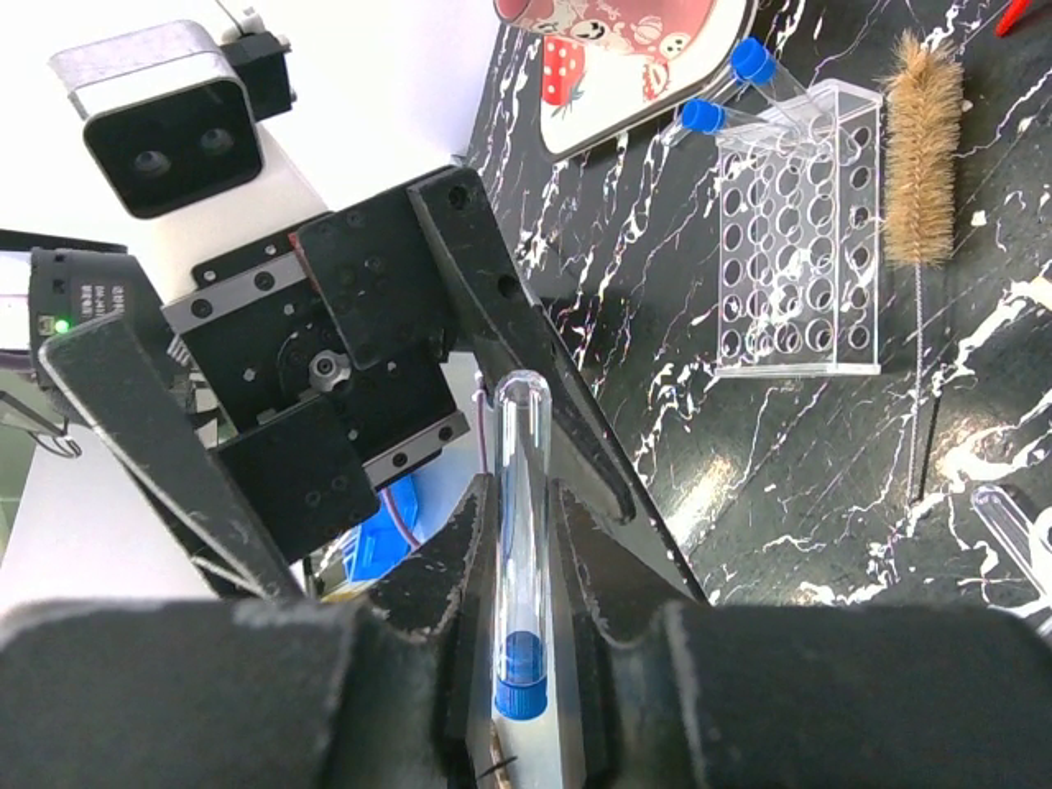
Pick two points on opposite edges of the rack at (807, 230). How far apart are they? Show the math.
True size ≈ 12.8 cm
Edge pixels: (797, 377), (799, 96)
Size in pixels = √((799 − 797)² + (377 − 96)²) = 281 px
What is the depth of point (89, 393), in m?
0.161
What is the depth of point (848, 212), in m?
0.313
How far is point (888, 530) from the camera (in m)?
0.295
